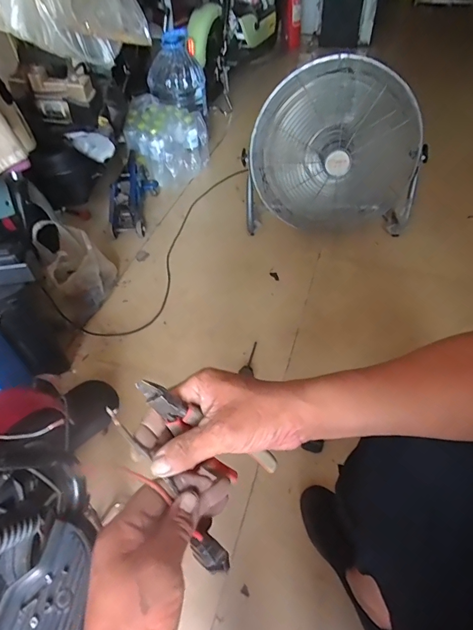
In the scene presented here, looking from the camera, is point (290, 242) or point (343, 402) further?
point (290, 242)

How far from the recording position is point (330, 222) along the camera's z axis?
126.6 cm

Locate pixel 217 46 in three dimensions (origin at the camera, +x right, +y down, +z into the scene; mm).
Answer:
(-82, -1172, 1711)

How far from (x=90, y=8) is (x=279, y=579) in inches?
47.65

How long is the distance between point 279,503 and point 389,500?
1.223 ft

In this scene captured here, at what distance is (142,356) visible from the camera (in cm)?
105.0

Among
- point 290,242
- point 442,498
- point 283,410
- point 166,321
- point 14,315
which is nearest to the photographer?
point 283,410

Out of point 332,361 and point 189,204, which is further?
point 189,204

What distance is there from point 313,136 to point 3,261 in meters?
0.835

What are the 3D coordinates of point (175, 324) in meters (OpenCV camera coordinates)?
(-0.174, 0.027, 1.118)

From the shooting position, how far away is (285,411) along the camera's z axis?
1.057ft

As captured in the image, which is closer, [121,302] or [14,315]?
[14,315]

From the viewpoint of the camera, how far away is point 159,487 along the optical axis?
324mm

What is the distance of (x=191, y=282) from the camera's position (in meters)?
1.205

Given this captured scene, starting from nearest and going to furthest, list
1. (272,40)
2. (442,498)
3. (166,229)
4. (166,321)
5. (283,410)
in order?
(283,410) < (442,498) < (166,321) < (166,229) < (272,40)

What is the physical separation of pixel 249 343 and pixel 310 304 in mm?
259

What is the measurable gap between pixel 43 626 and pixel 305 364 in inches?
29.77

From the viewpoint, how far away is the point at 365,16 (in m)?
2.233

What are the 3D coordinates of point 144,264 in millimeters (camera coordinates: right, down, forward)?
(-300, -166, 1288)

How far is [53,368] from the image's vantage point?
1.016 m

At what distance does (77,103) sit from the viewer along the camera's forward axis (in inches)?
44.17

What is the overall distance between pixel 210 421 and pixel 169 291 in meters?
0.908

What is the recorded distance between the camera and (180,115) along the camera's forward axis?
4.776 feet
